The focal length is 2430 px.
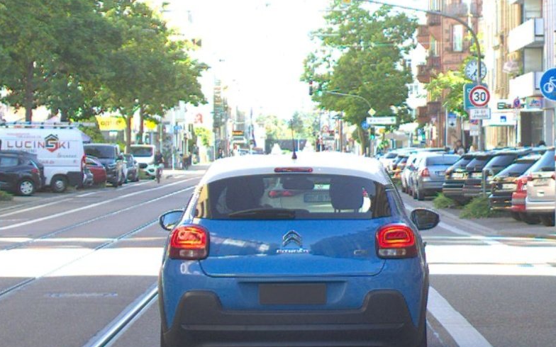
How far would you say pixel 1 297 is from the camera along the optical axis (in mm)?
25102

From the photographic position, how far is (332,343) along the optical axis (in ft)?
47.6

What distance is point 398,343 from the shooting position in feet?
47.7

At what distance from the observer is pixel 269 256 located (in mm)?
14655

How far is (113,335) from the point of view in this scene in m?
19.5

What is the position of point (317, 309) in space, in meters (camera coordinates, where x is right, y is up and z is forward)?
(0.23, -0.81, 14.53)

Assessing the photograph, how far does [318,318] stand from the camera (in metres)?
14.5

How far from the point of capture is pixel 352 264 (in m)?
14.6

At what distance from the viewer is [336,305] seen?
14477mm

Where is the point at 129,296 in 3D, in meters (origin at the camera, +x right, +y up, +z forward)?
(-1.52, -1.25, 24.93)

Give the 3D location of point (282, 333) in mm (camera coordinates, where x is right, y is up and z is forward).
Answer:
(28, -951, 14493)

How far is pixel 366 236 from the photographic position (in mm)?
14660
